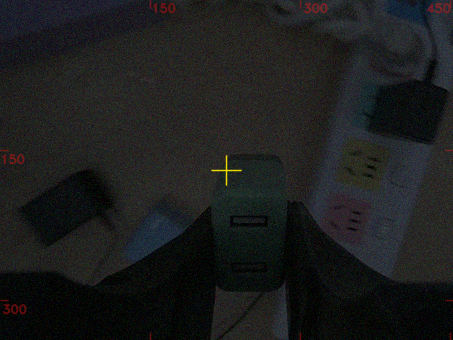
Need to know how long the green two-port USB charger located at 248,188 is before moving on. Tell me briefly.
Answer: That's around 5 cm.
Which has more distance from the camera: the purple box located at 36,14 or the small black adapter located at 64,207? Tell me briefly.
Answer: The small black adapter is deeper.
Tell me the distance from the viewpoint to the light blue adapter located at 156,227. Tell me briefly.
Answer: It's roughly 25 cm from the lens.
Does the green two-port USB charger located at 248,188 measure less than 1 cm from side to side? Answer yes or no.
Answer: No
